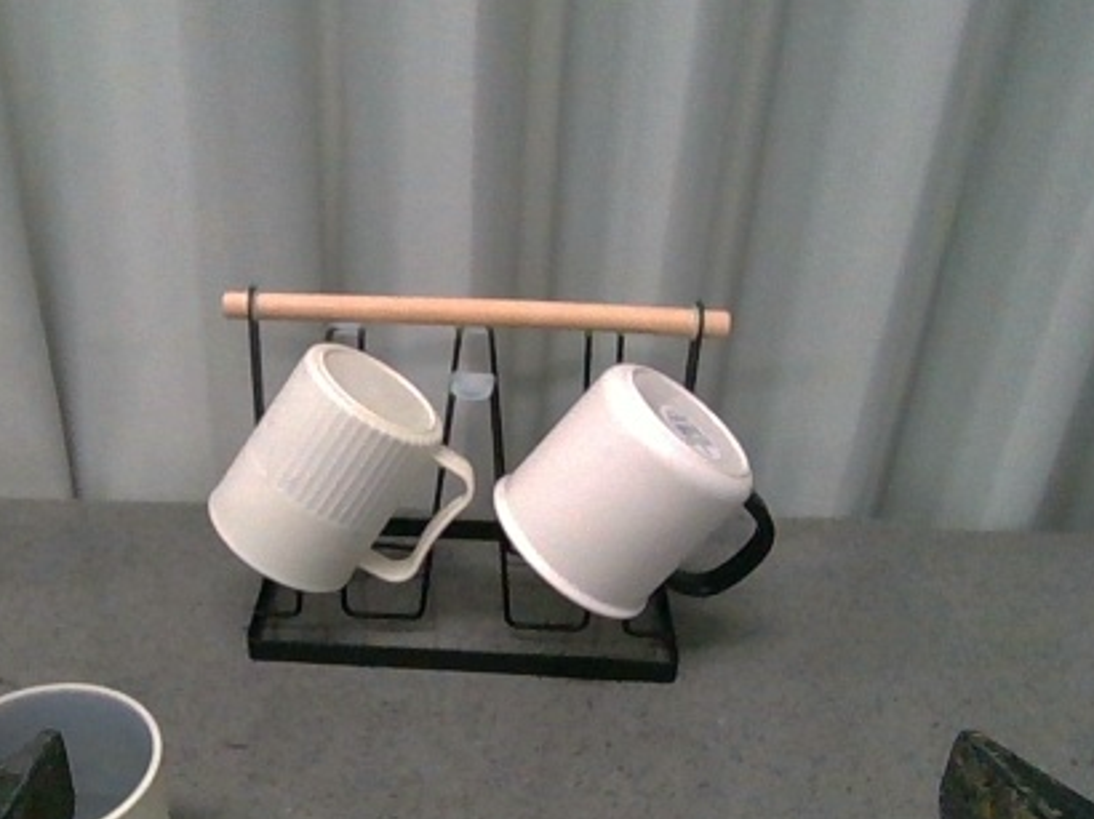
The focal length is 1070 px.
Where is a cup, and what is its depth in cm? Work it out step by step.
Position in the image: (348, 436)
Endpoints: (281, 581), (415, 388)
Apparent size = √((415 - 281)² + (581 - 388)²) = 235 px
True size ≈ 11.4 cm
Distance = focal length × true size / apparent size = 1070 × 11.4 / 235 = 51.9 cm
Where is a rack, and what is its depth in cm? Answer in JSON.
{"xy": [436, 622], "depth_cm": 59.1}
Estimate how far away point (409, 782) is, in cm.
48.9
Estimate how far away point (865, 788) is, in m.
0.49
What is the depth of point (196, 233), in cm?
61.3
